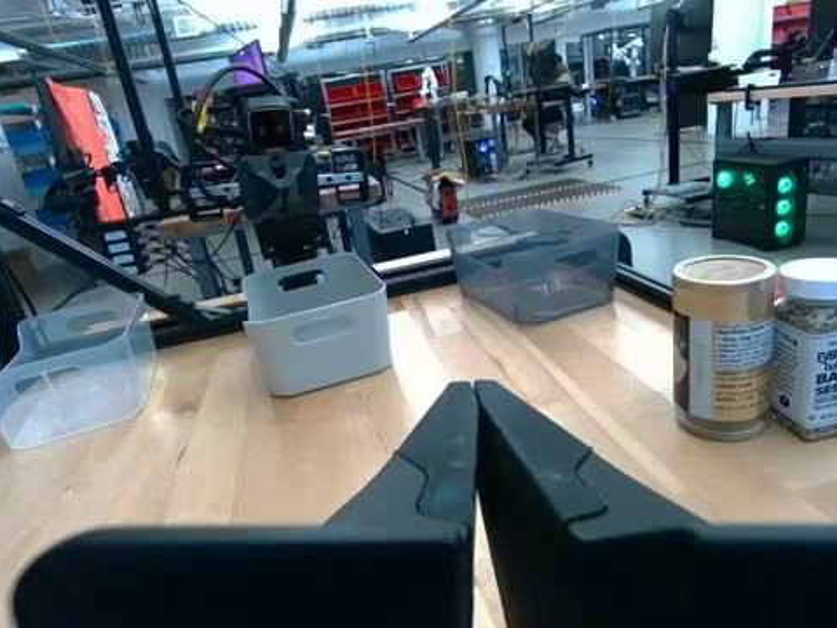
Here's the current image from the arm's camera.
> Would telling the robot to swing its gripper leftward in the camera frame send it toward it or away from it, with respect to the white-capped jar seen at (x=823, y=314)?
away from it
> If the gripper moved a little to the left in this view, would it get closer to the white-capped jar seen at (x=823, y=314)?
no
